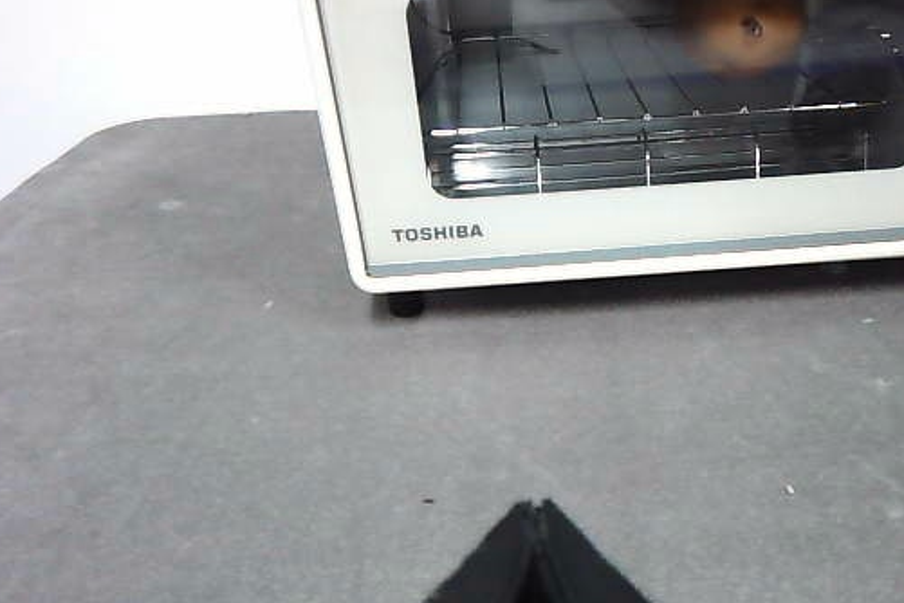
the oven @ [664, 235] distance from lens ... 385 mm.
the oven @ [664, 235] offset from gripper (L/R) ... Right: 61 mm.
